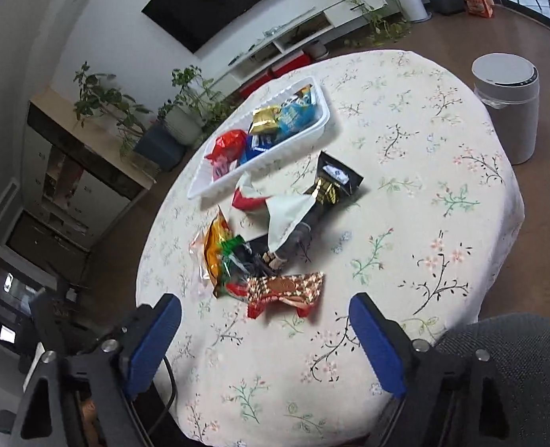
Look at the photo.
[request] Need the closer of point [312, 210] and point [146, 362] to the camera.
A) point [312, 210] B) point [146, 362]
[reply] B
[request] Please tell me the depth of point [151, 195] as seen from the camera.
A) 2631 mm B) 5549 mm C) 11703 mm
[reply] A
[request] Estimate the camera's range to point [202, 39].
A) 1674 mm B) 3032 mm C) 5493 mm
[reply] A
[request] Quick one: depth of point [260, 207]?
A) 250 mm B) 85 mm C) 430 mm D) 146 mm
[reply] A
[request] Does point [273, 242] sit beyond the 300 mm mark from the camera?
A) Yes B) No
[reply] B
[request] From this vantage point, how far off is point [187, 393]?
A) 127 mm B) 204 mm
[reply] B
